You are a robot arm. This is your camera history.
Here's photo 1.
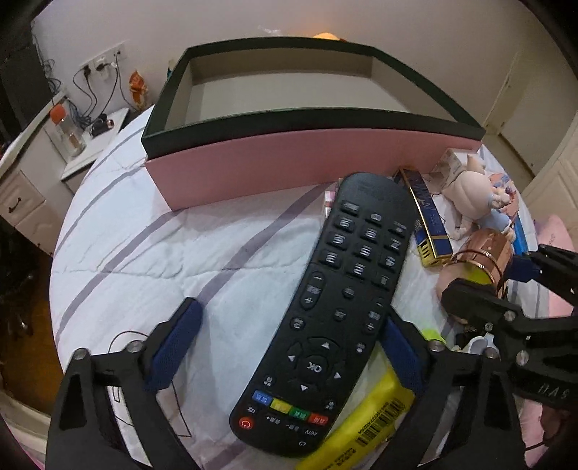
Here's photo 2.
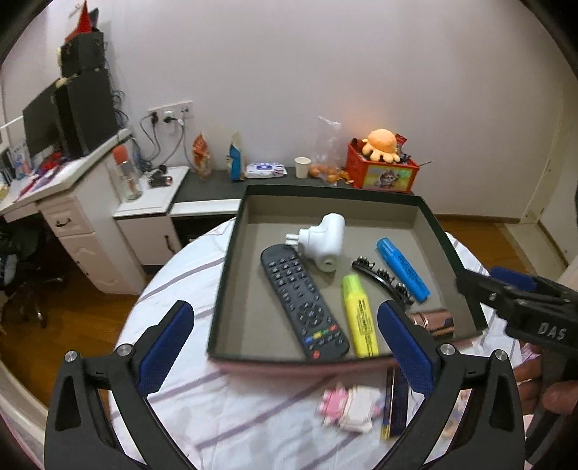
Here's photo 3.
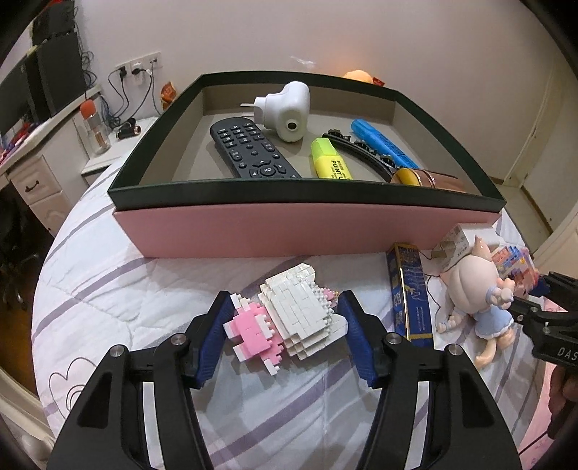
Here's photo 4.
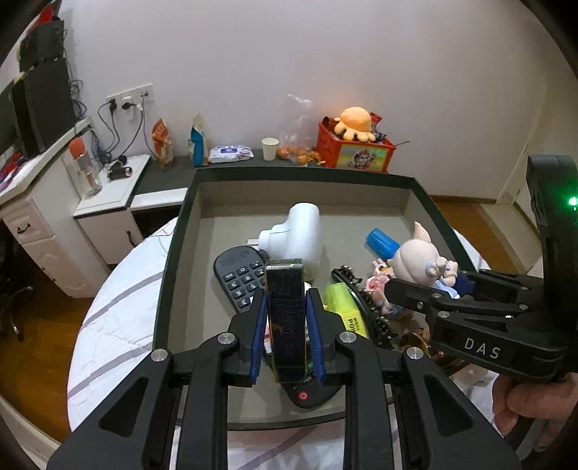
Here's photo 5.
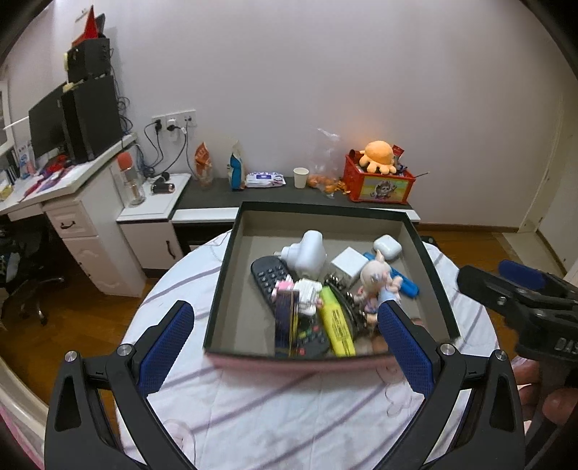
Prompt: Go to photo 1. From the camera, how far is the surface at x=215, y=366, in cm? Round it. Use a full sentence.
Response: From the look of it, the surface at x=215, y=366 is 9cm from the camera.

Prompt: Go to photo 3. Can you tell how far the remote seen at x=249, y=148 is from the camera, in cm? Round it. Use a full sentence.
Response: The distance between the camera and the remote seen at x=249, y=148 comes out to 17cm.

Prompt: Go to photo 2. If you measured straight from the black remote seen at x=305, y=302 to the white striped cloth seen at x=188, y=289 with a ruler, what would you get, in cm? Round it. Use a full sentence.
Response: The vector from the black remote seen at x=305, y=302 to the white striped cloth seen at x=188, y=289 has a length of 14cm.

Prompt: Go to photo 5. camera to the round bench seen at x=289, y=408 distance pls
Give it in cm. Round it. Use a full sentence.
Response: The round bench seen at x=289, y=408 appears at a camera distance of 18cm.

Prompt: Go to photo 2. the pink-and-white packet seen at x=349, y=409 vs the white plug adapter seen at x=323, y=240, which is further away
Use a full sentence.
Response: As for the pink-and-white packet seen at x=349, y=409 and the white plug adapter seen at x=323, y=240, the farther away is the white plug adapter.

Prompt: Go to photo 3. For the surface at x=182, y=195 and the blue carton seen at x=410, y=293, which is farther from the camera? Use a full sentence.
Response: Of the surface at x=182, y=195 and the blue carton seen at x=410, y=293, the one sitting further away is the blue carton seen at x=410, y=293.

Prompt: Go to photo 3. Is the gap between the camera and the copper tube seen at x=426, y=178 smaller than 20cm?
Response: yes

